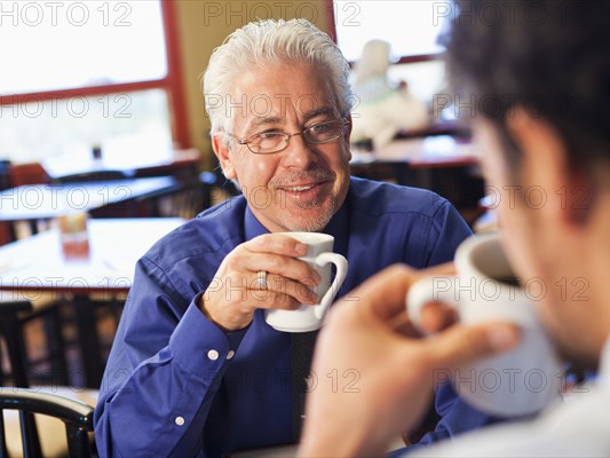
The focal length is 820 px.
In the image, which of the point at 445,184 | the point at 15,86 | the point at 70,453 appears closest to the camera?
the point at 70,453

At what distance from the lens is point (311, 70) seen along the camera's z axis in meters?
1.66

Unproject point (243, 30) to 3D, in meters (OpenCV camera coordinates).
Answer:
(-0.13, -0.42, 1.72)

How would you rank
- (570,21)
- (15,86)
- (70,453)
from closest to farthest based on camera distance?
(570,21), (70,453), (15,86)

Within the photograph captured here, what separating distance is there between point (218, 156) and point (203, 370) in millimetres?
602

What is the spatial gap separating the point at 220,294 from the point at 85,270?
61.4 inches

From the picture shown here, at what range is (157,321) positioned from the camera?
1570 mm

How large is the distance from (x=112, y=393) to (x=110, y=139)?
6.53m

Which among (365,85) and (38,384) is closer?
(38,384)

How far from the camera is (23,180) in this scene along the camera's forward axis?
6.32 m

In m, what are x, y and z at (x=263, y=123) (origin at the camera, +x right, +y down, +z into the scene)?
(-0.08, -0.21, 1.67)

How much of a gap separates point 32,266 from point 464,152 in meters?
2.65

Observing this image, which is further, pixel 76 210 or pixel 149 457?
pixel 76 210

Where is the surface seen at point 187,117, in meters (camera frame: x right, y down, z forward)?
(-1.13, -1.07, 7.88)

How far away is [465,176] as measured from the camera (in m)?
6.15

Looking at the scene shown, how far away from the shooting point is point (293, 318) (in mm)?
1312

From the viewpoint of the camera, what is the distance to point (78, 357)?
4870 millimetres

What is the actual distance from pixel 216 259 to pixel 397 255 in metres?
0.37

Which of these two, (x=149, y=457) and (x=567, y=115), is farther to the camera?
(x=149, y=457)

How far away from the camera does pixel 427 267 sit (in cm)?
171

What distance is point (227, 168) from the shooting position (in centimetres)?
182

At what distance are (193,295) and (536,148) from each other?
3.72 feet

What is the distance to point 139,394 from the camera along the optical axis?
57.7 inches
